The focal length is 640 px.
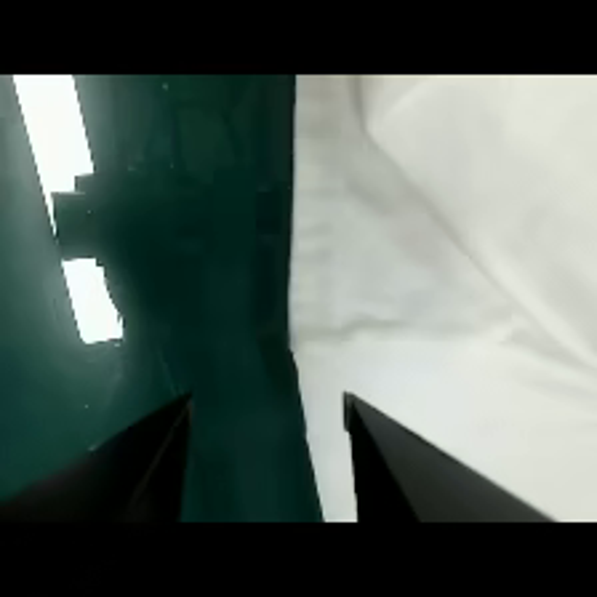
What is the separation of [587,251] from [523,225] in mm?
30

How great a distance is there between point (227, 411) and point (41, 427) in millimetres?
66

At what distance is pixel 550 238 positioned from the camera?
237 mm

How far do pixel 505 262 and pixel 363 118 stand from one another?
0.077 metres

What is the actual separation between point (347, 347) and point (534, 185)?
0.290 feet

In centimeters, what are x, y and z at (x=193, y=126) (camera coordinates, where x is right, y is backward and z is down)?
(-2.7, -20.0, -5.7)

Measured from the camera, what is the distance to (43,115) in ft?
0.629

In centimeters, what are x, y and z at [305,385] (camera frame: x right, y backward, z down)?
(1.0, -24.0, 2.9)

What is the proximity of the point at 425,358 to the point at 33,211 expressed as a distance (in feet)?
0.490

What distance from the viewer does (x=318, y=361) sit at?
238mm

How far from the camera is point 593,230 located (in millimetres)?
239

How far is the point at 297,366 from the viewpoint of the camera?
23.7 cm

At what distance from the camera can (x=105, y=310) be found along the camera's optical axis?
216 millimetres

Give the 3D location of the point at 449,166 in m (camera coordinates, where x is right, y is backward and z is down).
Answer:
(0.059, -0.220, -0.049)

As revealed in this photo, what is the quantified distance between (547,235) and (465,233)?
33 mm

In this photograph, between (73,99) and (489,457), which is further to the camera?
(489,457)

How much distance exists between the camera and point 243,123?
0.202 m

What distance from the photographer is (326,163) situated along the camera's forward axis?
21.2 cm

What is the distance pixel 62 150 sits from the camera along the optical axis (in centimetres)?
19.6
